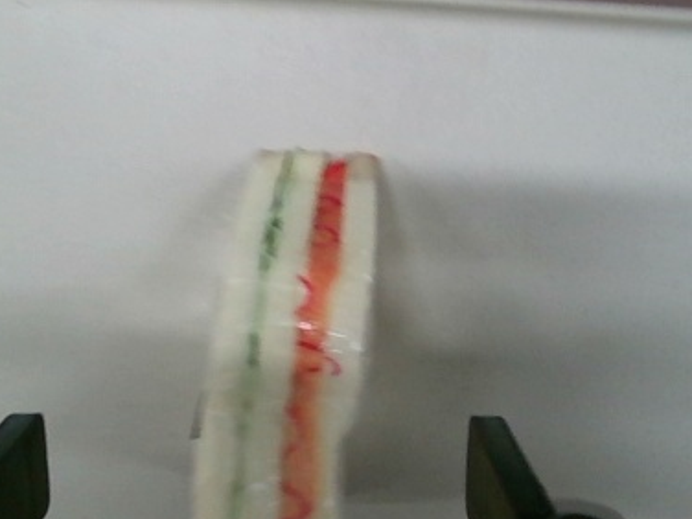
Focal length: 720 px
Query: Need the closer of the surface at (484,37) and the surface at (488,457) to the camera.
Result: The surface at (488,457).
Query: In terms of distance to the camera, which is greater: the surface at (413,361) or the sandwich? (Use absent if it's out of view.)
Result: The surface at (413,361).
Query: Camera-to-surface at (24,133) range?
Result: 27.7 cm.
